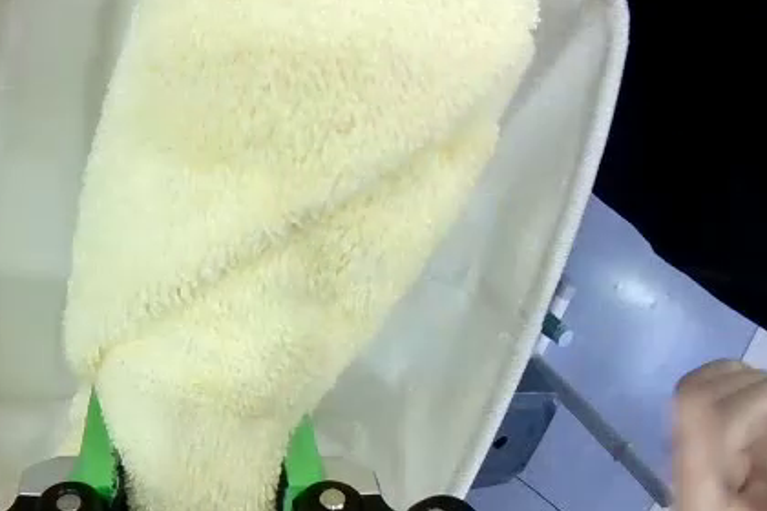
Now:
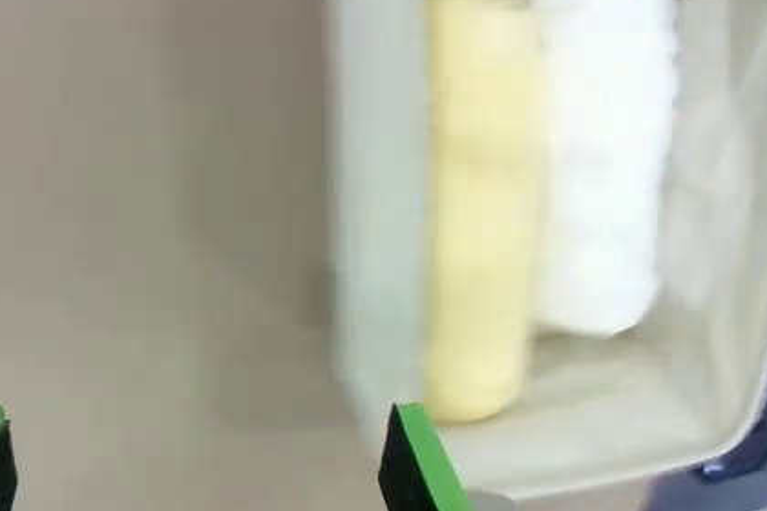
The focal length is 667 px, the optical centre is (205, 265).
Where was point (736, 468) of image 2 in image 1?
out of view
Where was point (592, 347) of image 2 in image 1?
hidden
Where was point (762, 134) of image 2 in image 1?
[505, 209]
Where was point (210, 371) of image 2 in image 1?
out of view
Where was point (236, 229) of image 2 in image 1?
out of view
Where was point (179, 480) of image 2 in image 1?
out of view
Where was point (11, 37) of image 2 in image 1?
out of view
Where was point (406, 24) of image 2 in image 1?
out of view
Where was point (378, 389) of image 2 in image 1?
out of view
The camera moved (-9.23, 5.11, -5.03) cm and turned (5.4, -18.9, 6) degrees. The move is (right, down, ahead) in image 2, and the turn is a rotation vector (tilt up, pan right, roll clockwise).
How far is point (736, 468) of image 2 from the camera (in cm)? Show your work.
In image 1: out of view, so can't triangulate
Depth by eye ≈ 48.9 cm
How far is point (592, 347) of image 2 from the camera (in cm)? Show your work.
In image 1: hidden, so can't triangulate
Depth by eye ≈ 35.2 cm
